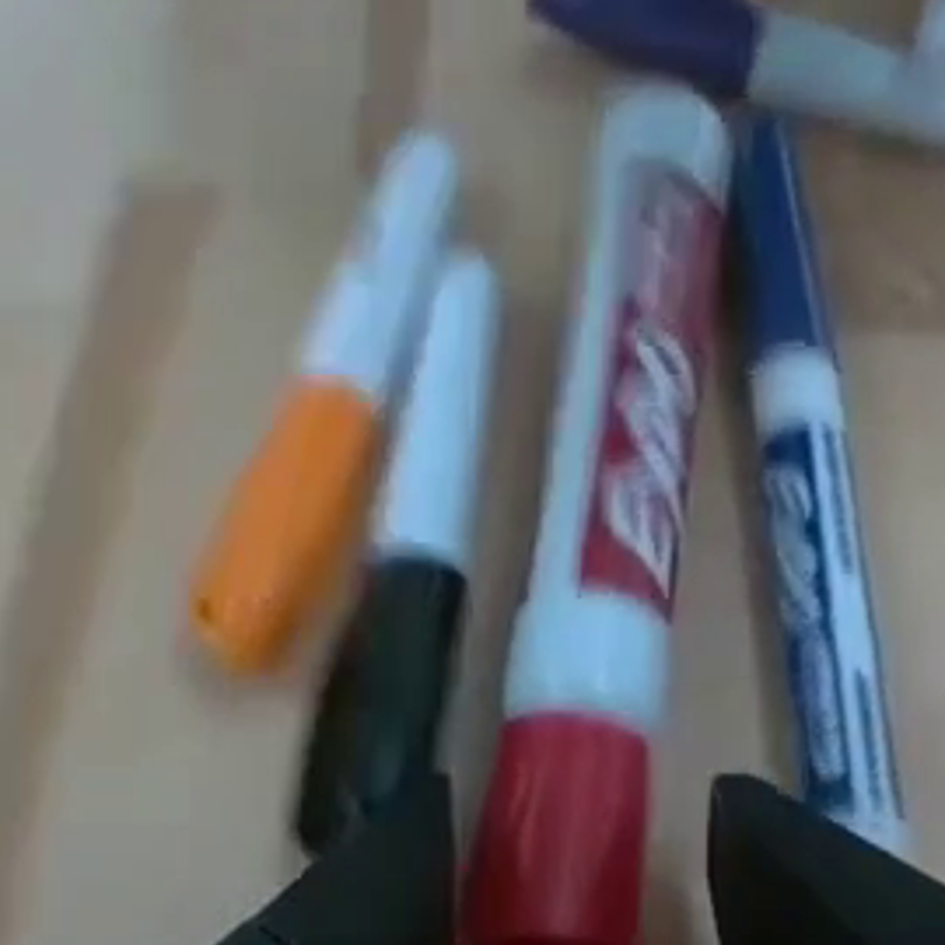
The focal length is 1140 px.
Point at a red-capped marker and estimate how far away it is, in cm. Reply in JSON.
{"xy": [551, 922], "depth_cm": 10.3}
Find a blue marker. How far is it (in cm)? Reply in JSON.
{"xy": [824, 593], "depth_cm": 12.6}
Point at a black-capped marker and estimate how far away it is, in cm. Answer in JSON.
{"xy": [379, 715], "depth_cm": 11.9}
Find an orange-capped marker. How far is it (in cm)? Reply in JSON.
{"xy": [285, 540], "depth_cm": 12.9}
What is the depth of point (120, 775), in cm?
12.7
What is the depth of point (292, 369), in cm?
15.4
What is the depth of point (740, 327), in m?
0.157
